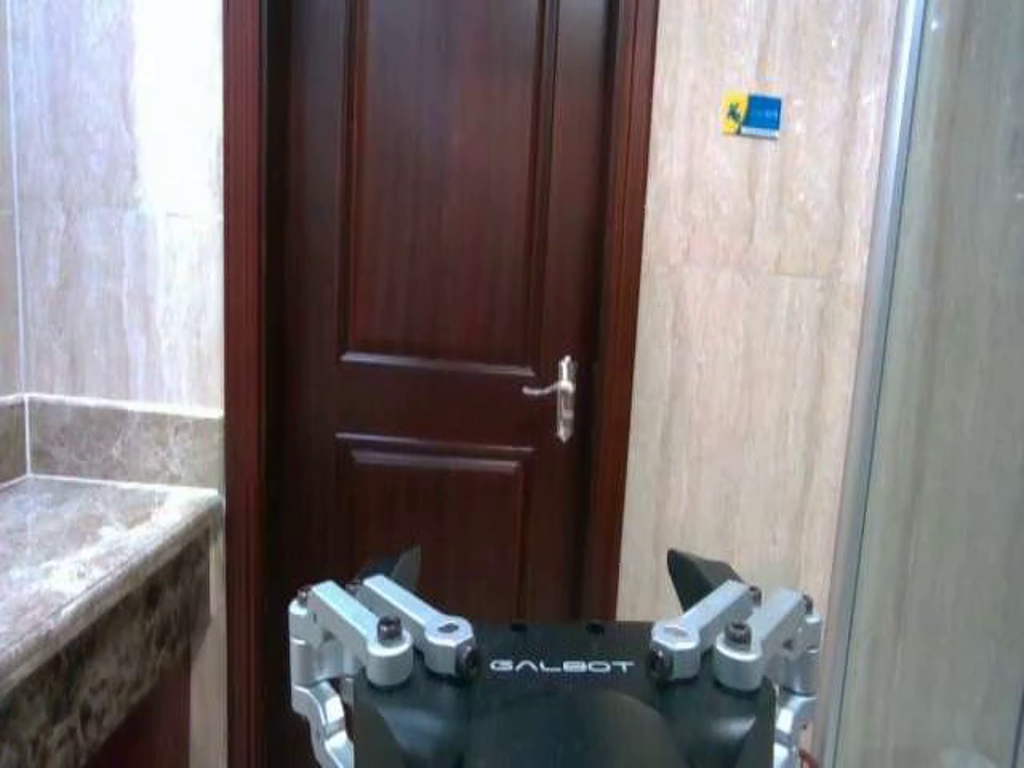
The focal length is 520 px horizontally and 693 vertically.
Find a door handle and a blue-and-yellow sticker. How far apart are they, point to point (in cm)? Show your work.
Door handle: pixel (564, 388), depth ~ 115.7 cm
Blue-and-yellow sticker: pixel (748, 112), depth ~ 106.6 cm
Gap across the image ~ 56.5 cm
Depth gap = 115.7 - 106.6 = 9.1 cm
Total distance = sqrt(gap across the image**2 + depth gap**2) = sqrt(56.5**2 + 9.1**2) = 57.2 cm
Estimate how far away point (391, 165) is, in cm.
111.7
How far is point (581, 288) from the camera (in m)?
1.16
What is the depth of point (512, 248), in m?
1.15
